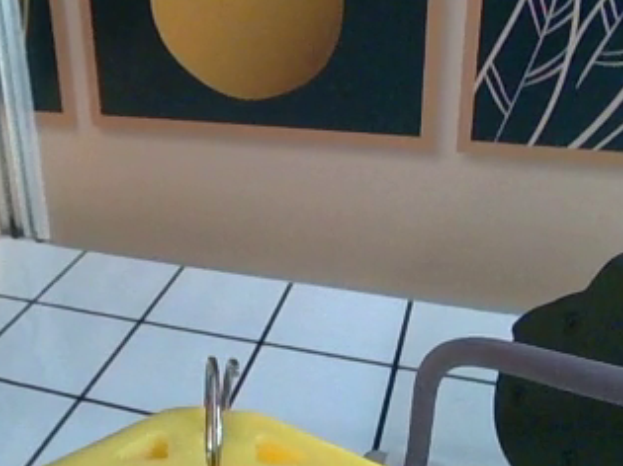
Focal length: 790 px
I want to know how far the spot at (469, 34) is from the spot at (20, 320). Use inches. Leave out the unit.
17.1
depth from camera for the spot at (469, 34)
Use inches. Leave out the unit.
25.6
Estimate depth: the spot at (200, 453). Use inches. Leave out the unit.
3.2
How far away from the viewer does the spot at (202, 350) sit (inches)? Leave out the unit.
23.3
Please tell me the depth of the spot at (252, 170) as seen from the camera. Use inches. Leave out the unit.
29.3
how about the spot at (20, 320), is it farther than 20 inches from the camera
yep
